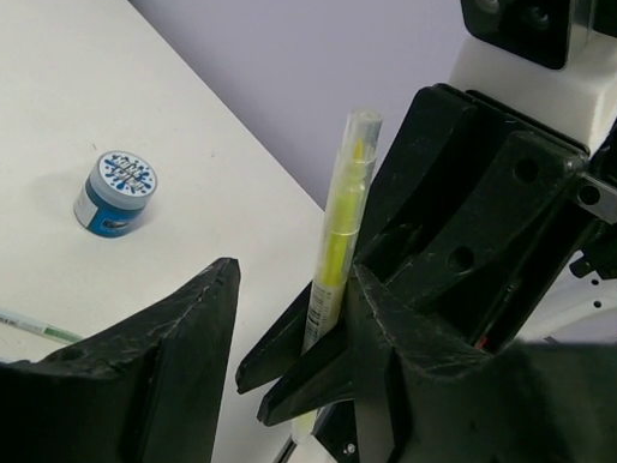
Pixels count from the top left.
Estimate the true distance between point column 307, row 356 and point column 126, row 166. Around 39.9 centimetres, point to point.
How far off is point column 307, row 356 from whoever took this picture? Its depth is about 14.7 centimetres.
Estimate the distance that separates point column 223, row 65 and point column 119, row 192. Best guess: 44.6 centimetres.
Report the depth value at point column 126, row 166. I'd estimate 48.3 centimetres.
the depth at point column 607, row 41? Depth: 14.1 centimetres.
